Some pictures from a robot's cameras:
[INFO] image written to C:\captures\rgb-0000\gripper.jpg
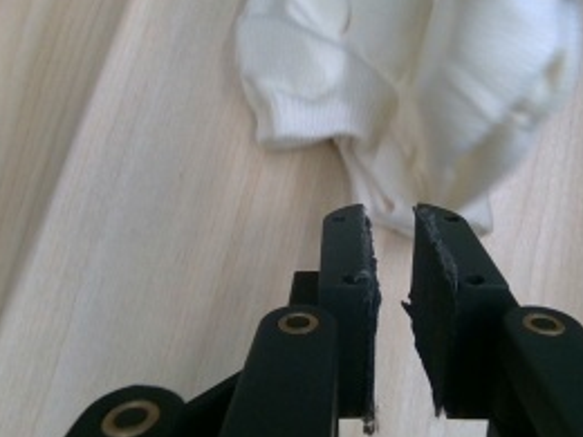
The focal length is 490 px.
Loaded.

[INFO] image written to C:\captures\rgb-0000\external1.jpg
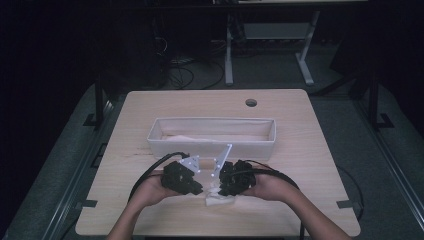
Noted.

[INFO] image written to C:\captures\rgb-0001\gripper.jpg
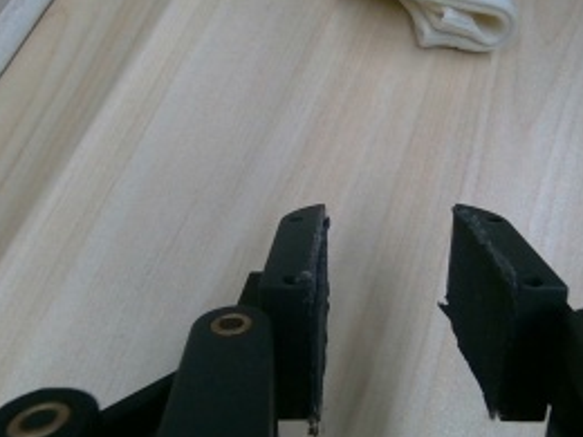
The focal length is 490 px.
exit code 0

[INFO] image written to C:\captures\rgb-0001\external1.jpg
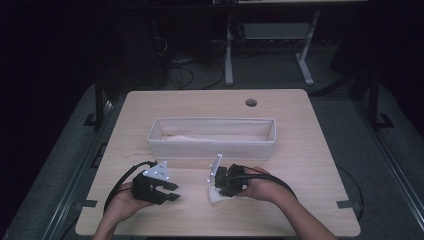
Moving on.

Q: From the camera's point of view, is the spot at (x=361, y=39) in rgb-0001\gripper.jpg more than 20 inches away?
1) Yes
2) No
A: 2
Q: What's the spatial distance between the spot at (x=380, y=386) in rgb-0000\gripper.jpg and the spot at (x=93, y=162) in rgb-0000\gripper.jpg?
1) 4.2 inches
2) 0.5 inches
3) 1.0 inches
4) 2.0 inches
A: 1
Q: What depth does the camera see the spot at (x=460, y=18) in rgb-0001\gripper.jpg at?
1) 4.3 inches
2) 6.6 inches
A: 2
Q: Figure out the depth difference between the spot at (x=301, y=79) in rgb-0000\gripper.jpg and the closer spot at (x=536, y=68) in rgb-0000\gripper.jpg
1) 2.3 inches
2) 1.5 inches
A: 1
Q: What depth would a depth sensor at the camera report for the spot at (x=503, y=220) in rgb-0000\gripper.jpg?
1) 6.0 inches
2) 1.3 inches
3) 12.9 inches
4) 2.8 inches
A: 1
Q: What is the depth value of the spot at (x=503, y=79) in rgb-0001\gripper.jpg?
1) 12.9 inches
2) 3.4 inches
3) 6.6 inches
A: 3
